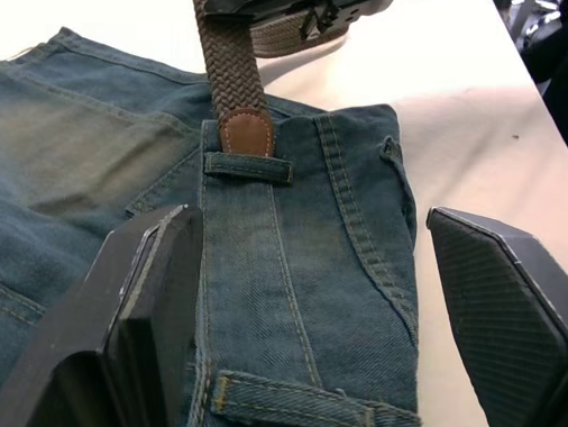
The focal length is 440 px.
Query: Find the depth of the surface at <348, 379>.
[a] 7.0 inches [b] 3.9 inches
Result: a
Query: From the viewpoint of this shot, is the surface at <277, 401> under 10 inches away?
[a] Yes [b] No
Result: a
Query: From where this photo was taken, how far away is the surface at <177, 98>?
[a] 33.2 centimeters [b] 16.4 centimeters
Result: a
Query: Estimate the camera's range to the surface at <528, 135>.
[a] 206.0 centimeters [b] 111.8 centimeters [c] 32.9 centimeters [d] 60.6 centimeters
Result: c
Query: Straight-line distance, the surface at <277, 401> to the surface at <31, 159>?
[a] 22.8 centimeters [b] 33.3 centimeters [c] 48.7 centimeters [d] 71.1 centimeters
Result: a
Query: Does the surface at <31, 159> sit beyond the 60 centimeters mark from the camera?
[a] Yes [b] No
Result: b
